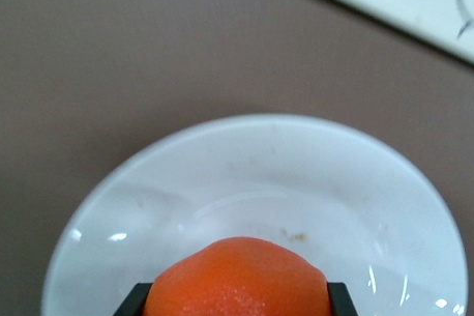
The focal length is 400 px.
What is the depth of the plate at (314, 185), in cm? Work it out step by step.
Physical size: about 20.6 cm
Edge pixels: (63, 231), (458, 237)
Apparent size = sqrt((458 - 63)^2 + (237 - 231)^2) = 395 px
Depth = focal length * physical size / apparent size = 400 * 20.6 / 395 = 20.9 cm
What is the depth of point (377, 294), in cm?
23.4
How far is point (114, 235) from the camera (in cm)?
19.7
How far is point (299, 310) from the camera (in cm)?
12.8
